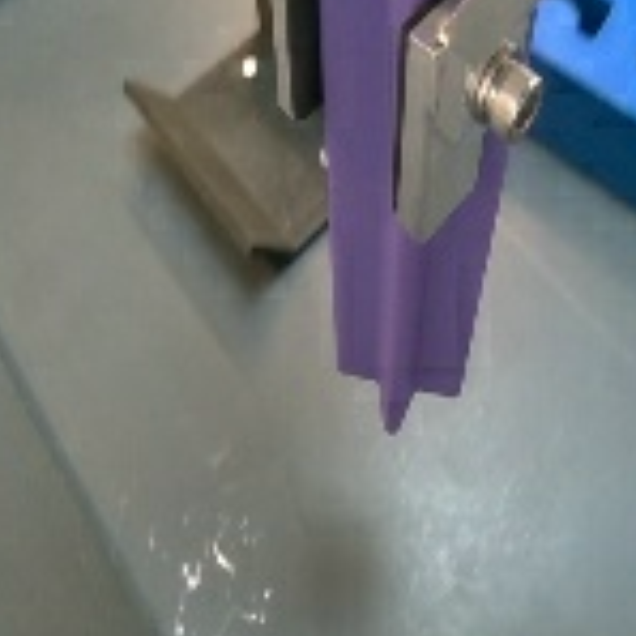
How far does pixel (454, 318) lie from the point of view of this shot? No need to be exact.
About 19 centimeters from the camera.
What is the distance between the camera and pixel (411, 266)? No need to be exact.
Depth: 17 centimeters.
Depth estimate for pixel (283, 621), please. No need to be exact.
31 centimeters, roughly.
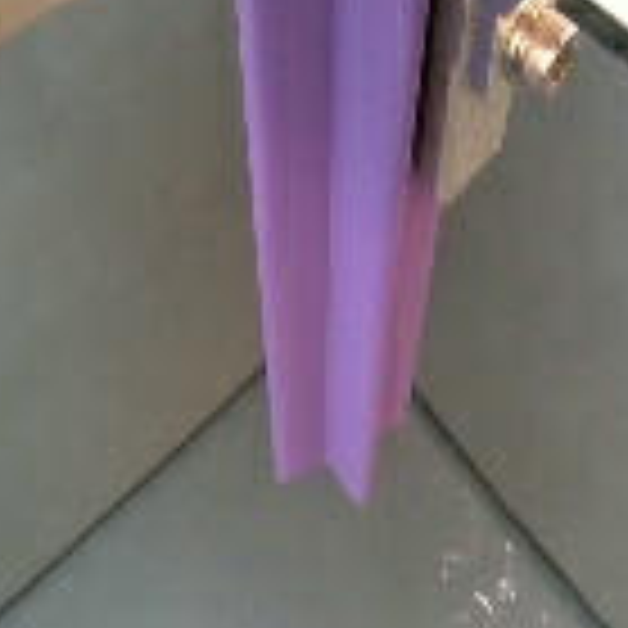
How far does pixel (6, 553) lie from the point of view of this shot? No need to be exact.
About 41 centimeters from the camera.
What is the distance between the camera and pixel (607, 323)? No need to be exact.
Depth: 40 centimeters.
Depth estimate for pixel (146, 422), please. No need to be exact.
44 centimeters, roughly.
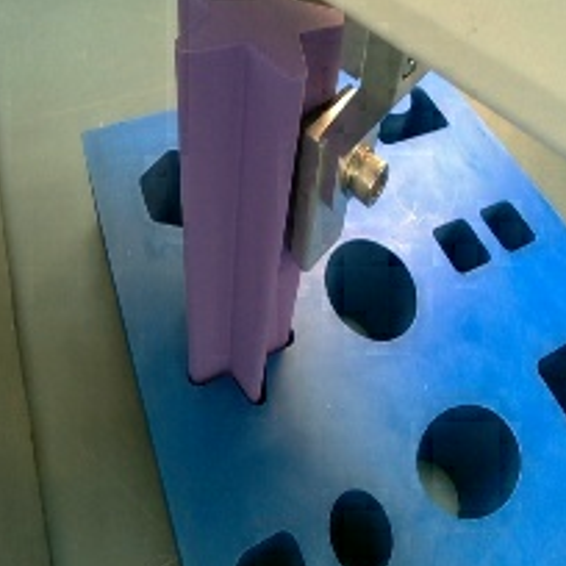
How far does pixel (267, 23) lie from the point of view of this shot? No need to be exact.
About 10 centimeters from the camera.
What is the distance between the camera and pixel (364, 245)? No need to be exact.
Depth: 22 centimeters.
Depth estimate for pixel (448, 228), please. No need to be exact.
23 centimeters, roughly.
